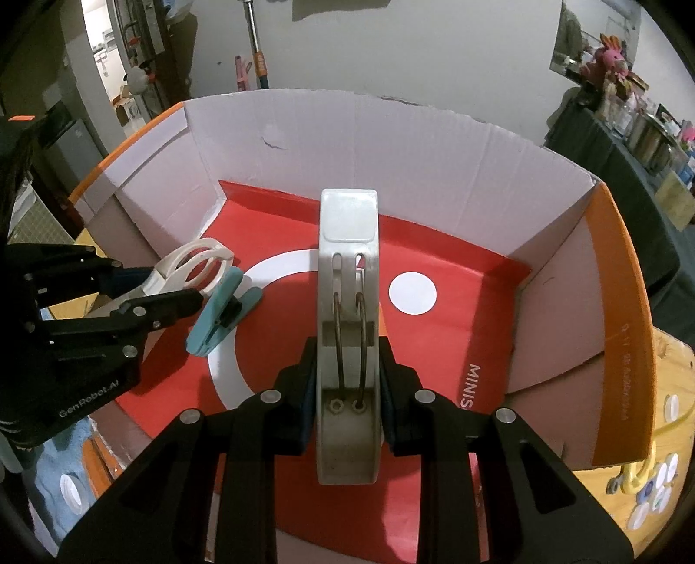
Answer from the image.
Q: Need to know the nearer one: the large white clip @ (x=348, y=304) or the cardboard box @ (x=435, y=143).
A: Going with the large white clip.
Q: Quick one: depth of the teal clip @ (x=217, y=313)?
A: Around 14.3 centimeters.
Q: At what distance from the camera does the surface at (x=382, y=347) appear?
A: Maybe 10.8 centimeters.
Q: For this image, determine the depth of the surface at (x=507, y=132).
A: Maybe 9.8 centimeters.
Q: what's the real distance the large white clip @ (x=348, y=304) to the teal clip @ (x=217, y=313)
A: roughly 8.7 centimeters
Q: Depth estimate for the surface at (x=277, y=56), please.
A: 72.1 centimeters.
